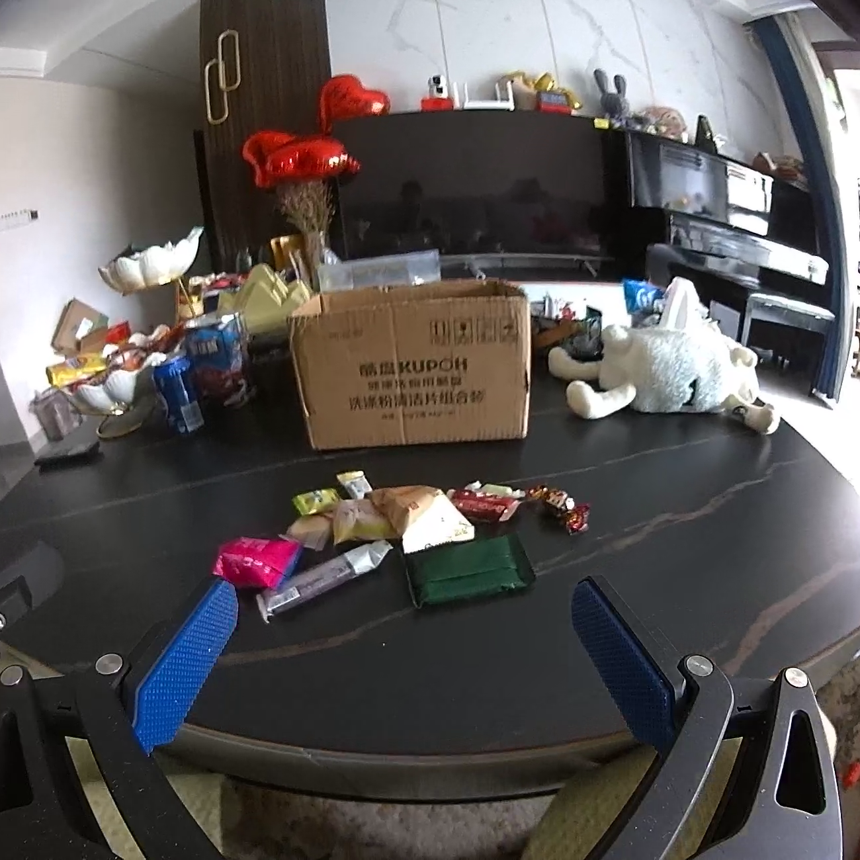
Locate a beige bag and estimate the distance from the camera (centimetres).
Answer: column 412, row 507, 29.3cm
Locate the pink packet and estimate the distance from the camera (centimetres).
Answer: column 255, row 561, 27.4cm
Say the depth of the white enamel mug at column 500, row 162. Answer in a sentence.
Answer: I don't see a white enamel mug.
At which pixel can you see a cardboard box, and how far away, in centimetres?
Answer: column 412, row 371, 38.1cm
